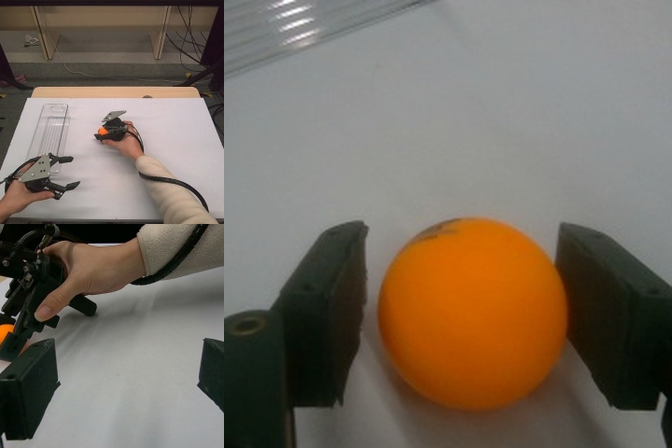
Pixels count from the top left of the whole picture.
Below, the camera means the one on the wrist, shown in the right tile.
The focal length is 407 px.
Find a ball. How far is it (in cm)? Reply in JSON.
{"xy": [473, 312], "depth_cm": 6.9}
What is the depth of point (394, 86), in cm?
16.5
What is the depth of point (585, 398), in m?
0.102
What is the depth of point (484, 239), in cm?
7.4
